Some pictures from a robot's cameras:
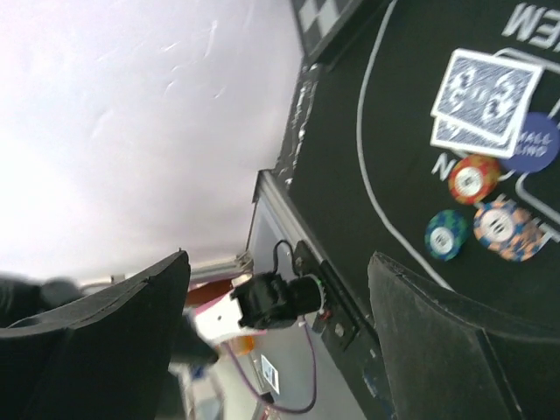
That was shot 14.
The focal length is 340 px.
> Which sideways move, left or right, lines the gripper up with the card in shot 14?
Right
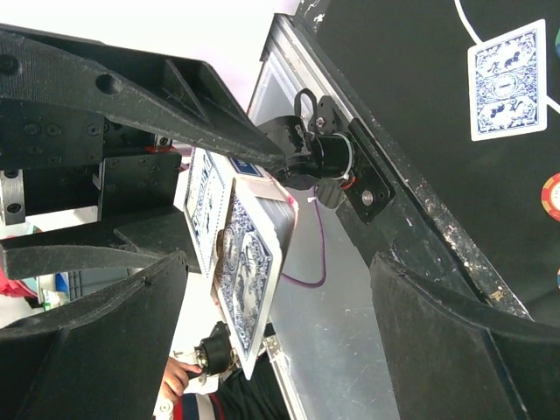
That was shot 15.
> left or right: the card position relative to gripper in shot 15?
Right
